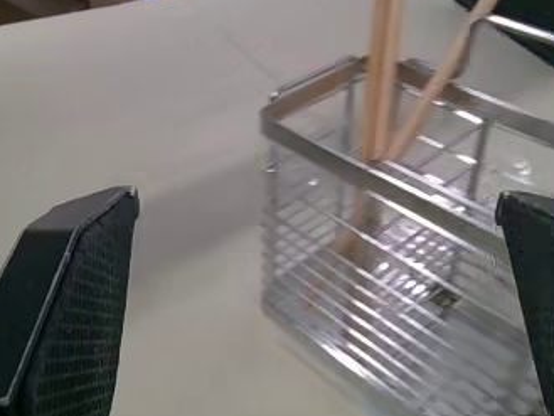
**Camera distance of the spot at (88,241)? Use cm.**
7.6 cm.

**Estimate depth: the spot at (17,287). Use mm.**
67 mm.

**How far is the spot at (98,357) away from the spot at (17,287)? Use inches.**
0.7 in.

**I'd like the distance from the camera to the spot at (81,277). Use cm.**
7.3 cm.

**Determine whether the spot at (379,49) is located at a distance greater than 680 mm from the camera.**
Nope.

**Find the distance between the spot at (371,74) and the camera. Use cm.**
32.1 cm.

